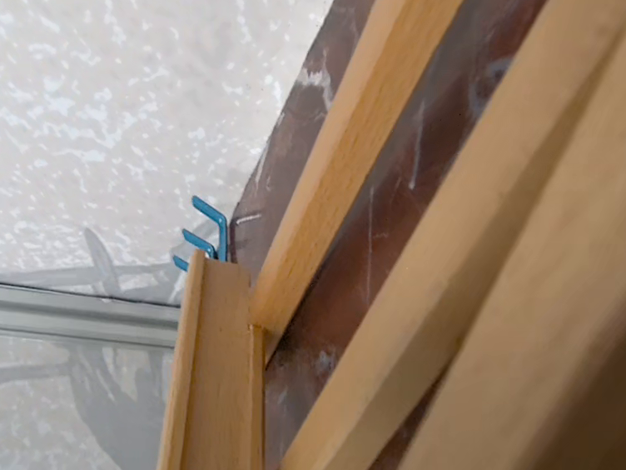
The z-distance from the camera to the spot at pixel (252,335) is 21.8 cm.
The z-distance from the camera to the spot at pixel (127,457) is 46.8 cm.
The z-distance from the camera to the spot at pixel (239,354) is 21.0 cm.
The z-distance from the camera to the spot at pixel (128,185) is 38.1 cm.
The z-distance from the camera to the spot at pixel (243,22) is 29.0 cm.
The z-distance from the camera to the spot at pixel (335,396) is 14.9 cm.
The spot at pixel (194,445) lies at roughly 17.8 cm from the camera.
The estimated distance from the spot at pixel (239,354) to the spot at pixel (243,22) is 16.8 cm.
